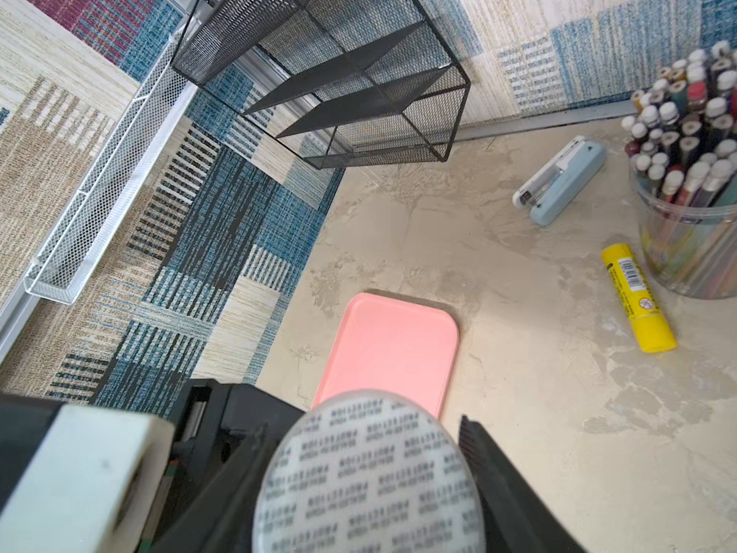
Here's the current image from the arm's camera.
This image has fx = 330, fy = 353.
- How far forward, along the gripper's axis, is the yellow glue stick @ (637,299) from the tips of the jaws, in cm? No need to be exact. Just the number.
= 19
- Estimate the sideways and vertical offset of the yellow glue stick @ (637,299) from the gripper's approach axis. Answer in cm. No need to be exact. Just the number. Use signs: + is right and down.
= (25, 8)
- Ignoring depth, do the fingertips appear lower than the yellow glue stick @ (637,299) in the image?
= yes
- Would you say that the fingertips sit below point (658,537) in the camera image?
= no
